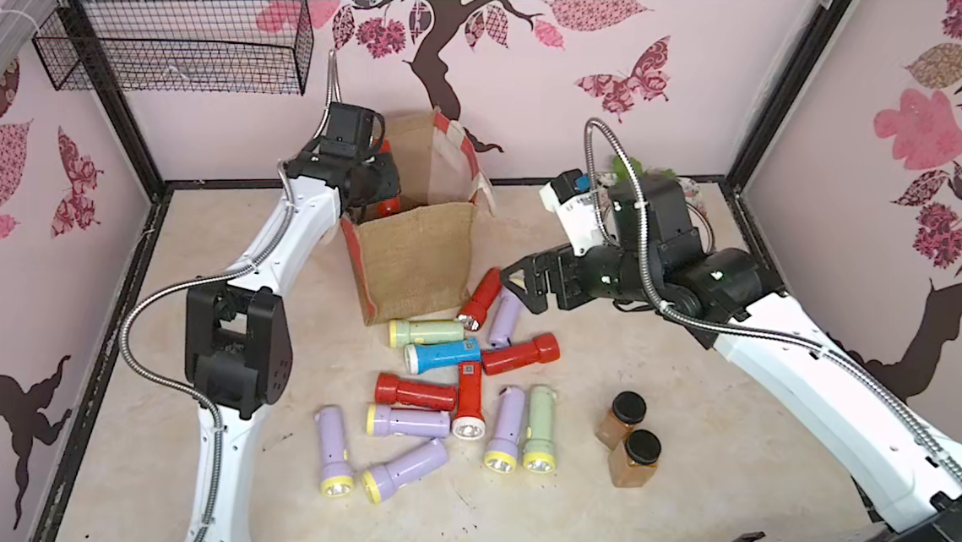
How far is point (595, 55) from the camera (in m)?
1.081
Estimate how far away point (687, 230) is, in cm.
57.6
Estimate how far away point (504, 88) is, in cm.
113.0
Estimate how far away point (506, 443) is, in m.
0.868
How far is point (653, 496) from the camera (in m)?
0.848
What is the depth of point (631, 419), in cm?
82.4
